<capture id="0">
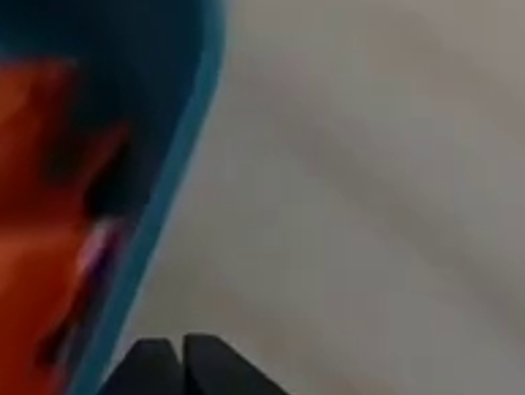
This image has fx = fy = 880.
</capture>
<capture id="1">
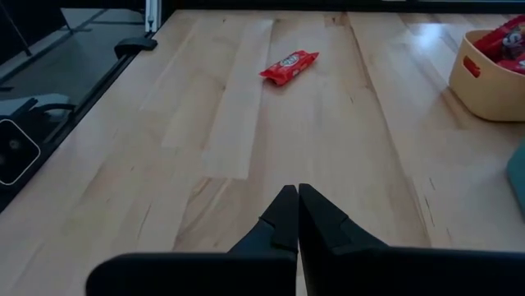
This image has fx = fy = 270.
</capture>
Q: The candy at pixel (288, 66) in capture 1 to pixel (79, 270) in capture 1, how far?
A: Roughly 11.7 in.
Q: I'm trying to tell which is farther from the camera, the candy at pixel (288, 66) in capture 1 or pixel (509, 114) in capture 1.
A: The candy at pixel (288, 66) in capture 1.
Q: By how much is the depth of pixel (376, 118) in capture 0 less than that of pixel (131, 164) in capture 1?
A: 3.4 in.
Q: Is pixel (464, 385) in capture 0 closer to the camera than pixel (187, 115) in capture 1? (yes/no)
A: Yes.
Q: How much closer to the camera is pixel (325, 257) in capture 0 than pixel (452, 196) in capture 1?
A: 2.4 in.
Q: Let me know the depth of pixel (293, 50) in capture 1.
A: Roughly 15.8 in.
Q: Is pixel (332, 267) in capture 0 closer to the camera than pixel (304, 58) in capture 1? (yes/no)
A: Yes.
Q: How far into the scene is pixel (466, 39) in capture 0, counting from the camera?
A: Roughly 6.7 in.
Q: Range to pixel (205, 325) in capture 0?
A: Roughly 5.9 in.
